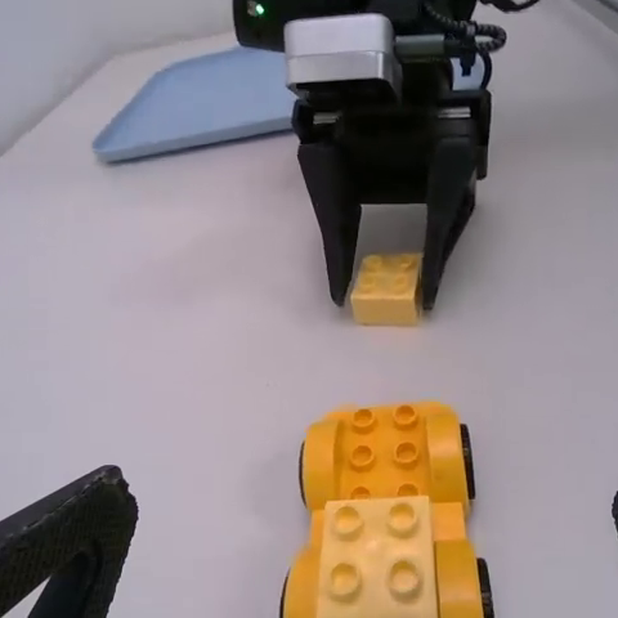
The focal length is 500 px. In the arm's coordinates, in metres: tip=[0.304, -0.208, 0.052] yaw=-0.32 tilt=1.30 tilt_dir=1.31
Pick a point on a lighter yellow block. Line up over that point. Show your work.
Lighter yellow block: at (377, 560)
Going straight down, the gripper lands at: (417, 593)
Offset right in the picture ~ -0.011 m
Offset up in the picture ~ 0.010 m
Picture right, in the arm's axes = (cos(yaw), sin(yaw)) = (cos(-0.32), sin(-0.32)) = (0.949, -0.315)
Picture up, in the arm's axes = (-sin(yaw), cos(yaw)) = (0.315, 0.949)
Move = offset right * picture right + offset up * picture up = -0.011 * (0.949, -0.315) + 0.010 * (0.315, 0.949) = (-0.007, 0.013) m
Goal = tip + move = (0.304, -0.208) + (-0.007, 0.013) = (0.297, -0.195) m
Length of the move = sqrt((-0.007)**2 + 0.013**2) = 0.015 m
Lined up before moving (within 0.02 m)? 0.015 < 0.02, so yes
